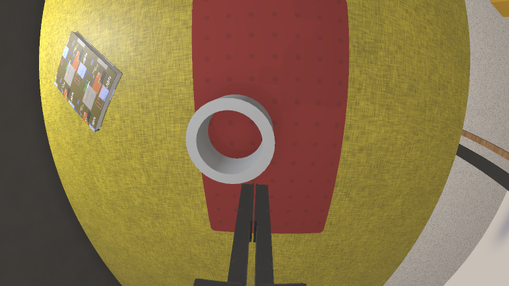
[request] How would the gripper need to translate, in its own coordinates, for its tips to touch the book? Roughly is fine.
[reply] 0.28 m to the left, 0.11 m up and 0.13 m forward to get there.
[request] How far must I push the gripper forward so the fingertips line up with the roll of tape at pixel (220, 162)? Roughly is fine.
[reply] About 0.12 m along the axis.
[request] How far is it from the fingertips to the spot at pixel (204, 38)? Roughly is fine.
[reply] 0.20 m, roughly.
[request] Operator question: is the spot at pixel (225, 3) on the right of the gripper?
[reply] nope
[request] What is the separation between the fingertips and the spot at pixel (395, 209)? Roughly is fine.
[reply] Looks like 0.33 m.
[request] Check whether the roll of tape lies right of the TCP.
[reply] nope
